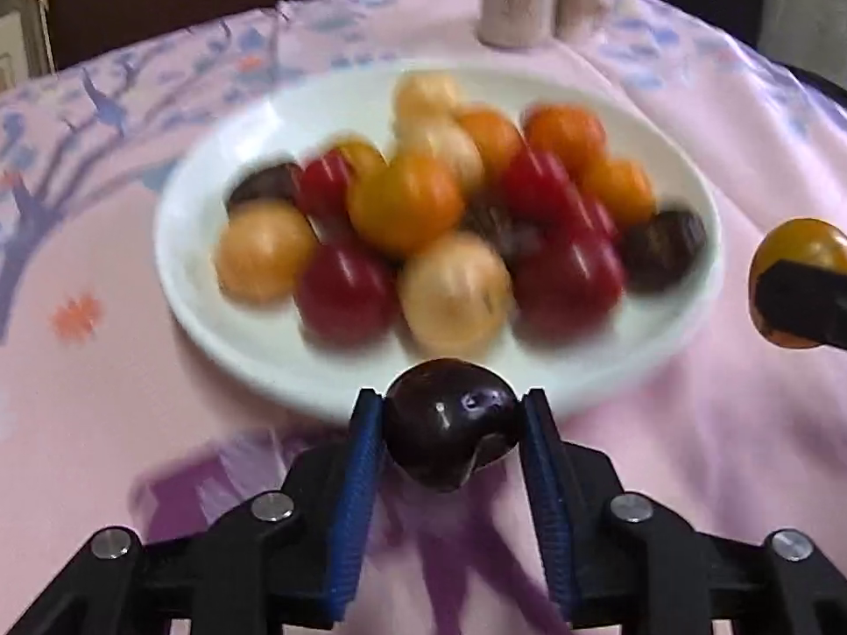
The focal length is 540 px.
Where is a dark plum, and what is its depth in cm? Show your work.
Position in the image: (450, 433)
Opposite edges: (391, 458), (503, 381)
Size in the image = √((503 - 391)² + (458 - 381)²) = 136 px
Actual size ≈ 3.0 cm
Distance from the camera = focal length · actual size / size in the image = 540 · 3.0 / 136 = 11.9 cm
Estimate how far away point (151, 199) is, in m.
0.280
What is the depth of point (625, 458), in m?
0.176
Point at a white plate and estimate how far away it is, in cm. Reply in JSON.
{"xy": [194, 258], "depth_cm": 20.8}
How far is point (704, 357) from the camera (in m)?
0.207
